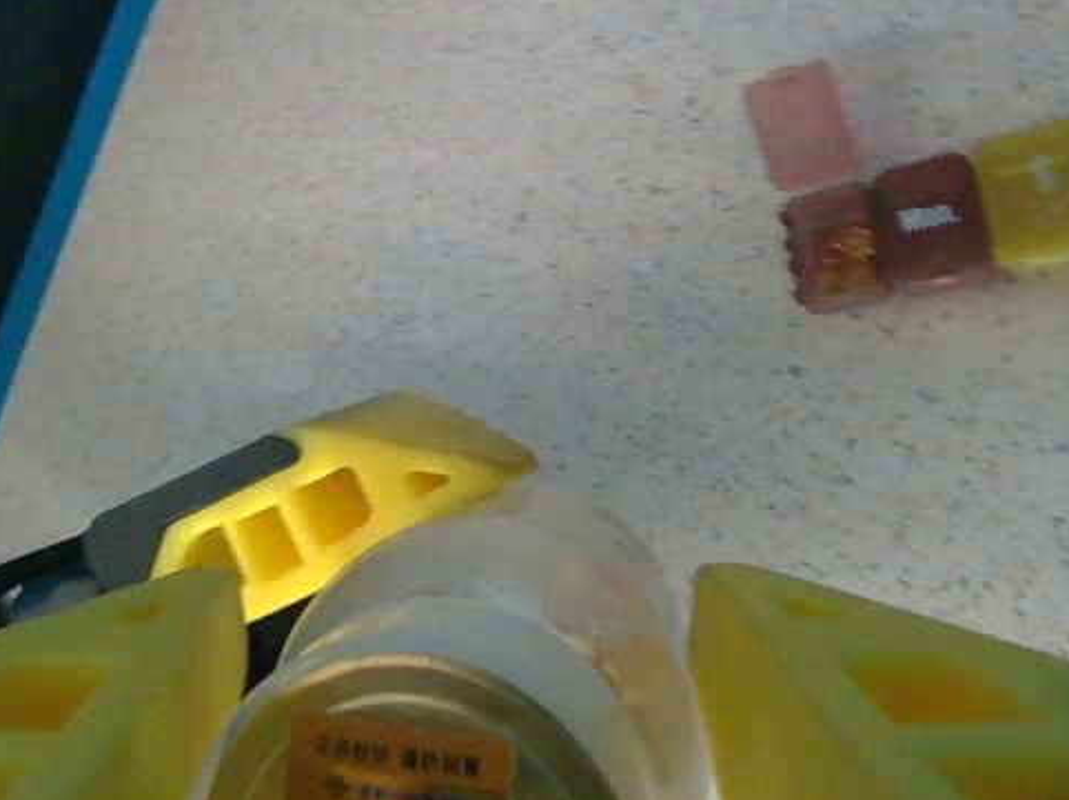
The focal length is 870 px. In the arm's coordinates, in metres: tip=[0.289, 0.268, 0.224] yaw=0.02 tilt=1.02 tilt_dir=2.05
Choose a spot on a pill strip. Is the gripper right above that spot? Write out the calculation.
Pill strip: pixel (939, 218)
Where the gripper would land: (894, 642)
Error right in the picture ≈ 0.040 m
Error up in the picture ≈ 0.115 m
Picture right, in the arm's axes = (cos(yaw), sin(yaw)) = (cos(0.02), sin(0.02)) = (1.000, 0.020)
Picture up, in the arm's axes = (-sin(yaw), cos(yaw)) = (-0.020, 1.000)
Move = error right × picture right + error up × picture up = 0.040 × (1.000, 0.020) + 0.115 × (-0.020, 1.000) = (0.038, 0.116) m
New position = tip + move = (0.289, 0.268) + (0.038, 0.116) = (0.327, 0.384) m
Length of the move = √(0.038² + 0.116²) = 0.122 m
Lined up (within 0.02 m)? 0.122 ≥ 0.02, so no
